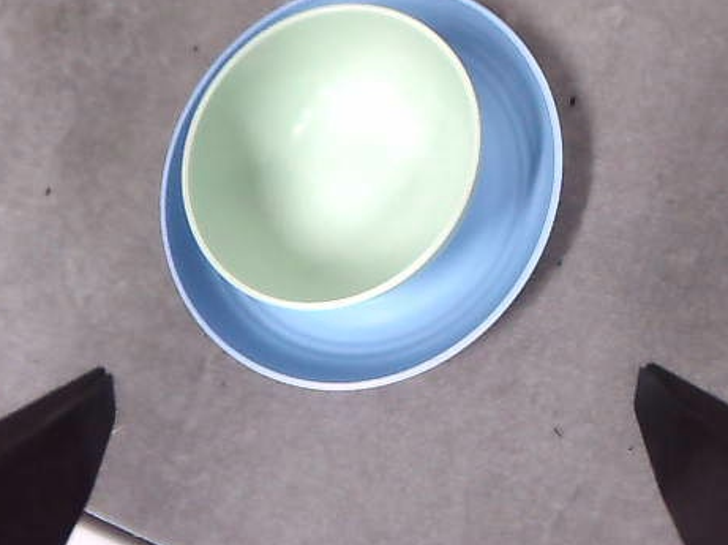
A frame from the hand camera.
Euclidean distance to the green bowl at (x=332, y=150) from fingertips: 249 mm.
the blue plate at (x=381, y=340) lateral position vs fingertips: Right by 3 mm.
distance camera to the blue plate: 327 mm.
